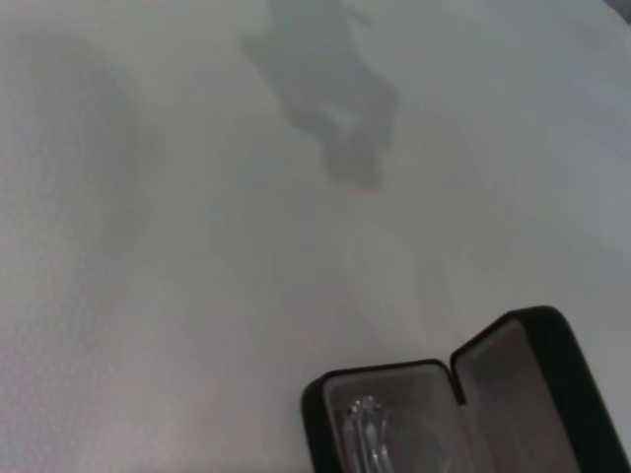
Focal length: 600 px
Input: Point x=543, y=76: more than 30 inches from the lens or not? Write 1 for yes and 0 for no.
Output: 0
Input: Distance, point x=543, y=76 to point x=224, y=47, in inches?
Output: 10.5
Input: what depth is point x=213, y=384 at
[inches]
Output: 8.3
Input: Checking: how far is point x=121, y=32 from my camera right now, in inches?
Output: 10.1
Input: quick check: point x=345, y=163 or point x=104, y=140 closer to cam?
Output: point x=104, y=140
